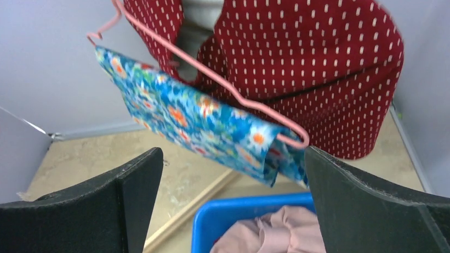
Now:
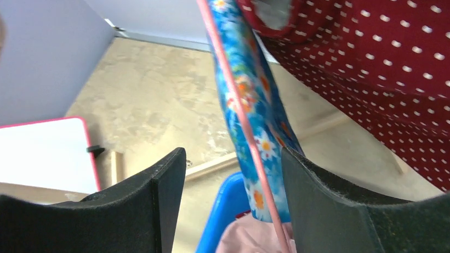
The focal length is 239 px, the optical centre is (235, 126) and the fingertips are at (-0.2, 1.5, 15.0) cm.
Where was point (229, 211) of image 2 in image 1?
[205, 240]
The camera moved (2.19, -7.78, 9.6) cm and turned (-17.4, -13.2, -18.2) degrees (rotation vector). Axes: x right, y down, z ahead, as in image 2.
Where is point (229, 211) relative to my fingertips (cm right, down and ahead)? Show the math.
Match in image 1: (205, 240)
Lens distortion: small
With the camera's turn undone = (205, 240) rotated by (17.4, 13.2, 18.2) degrees = (240, 155)
Parallax in y = 155 - 211 = -56 px
Pixels from centre = 155 - 126 = 29 px
Depth = (focal length * move down - pixels from centre * move ahead) / parallax = (239 * (-7.78) - 29 * 9.6) / (-56) = (-1859.42 - 278.4) / (-56) = -2137.82 / (-56) = 38.2 cm
Right of the camera = (x - centre x) * depth / focal length = (229 - 235) * 38.2 / 239 = -1.0 cm
Down from the camera = (y - centre y) * depth / focal length = (211 - 126) * 38.2 / 239 = 13.6 cm
From the fingertips = (right, down, depth) - fingertips = (-1.0, 13.6, 38.2) - (-0.2, 1.5, 15.0) = (-0.8, 12.1, 23.2) cm
Would the fingertips close on that exact spot? no
